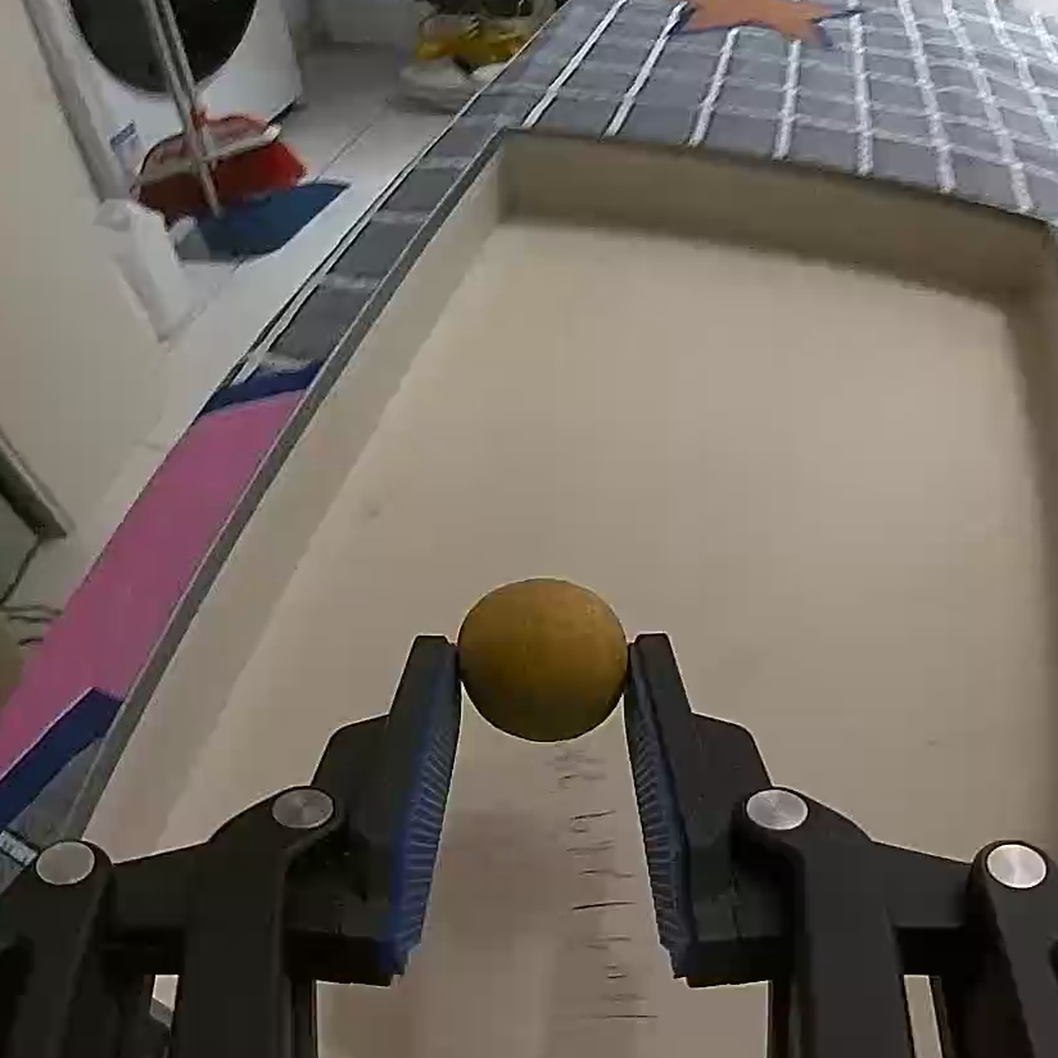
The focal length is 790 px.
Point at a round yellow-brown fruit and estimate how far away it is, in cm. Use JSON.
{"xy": [542, 660], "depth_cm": 10.8}
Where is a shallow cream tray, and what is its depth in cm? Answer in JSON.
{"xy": [741, 478], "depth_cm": 21.0}
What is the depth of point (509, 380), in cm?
23.8
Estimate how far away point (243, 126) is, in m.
1.100
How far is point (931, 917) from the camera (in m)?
0.062
